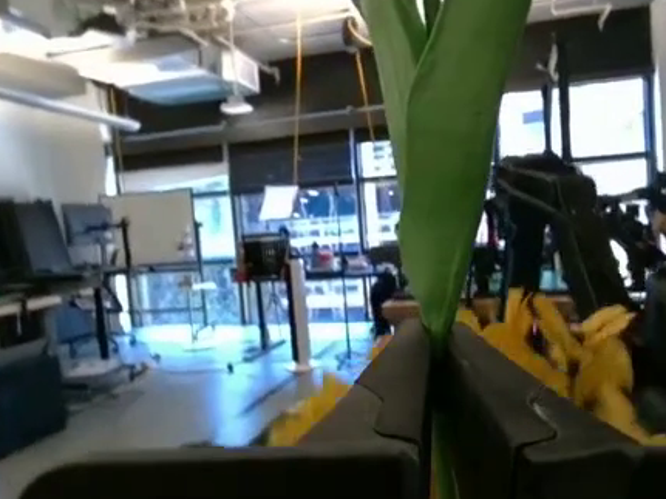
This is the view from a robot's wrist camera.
[request] Point to the green stalk. Don't guess: give n/a if it isn't shown.
[reply] <441, 193>
[request] Does point <64, 152> appear closer to the camera than point <16, 25> in this picture? Return a boolean.
[reply] false
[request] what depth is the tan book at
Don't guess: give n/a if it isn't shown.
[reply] n/a
[request] how far point <255, 305> from point <308, 349>
[reply] around 3.2 feet
